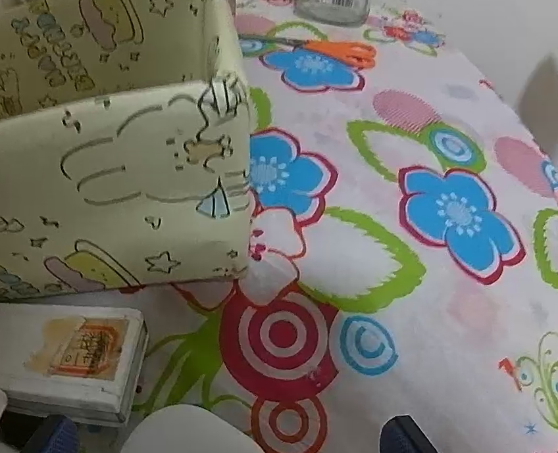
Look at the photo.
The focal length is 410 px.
* **depth difference (the point at (497, 15) farther than the point at (453, 319)):** 335 millimetres
* **depth difference (the point at (318, 87) farther than the point at (258, 307)):** 118 millimetres
* **depth difference (the point at (338, 263) farther than the point at (116, 452)):** 61 millimetres
* **straight-line distance the point at (308, 211) to the point at (318, 87):** 127 millimetres
* **real distance the point at (258, 307) to the point at (116, 452):** 85 millimetres
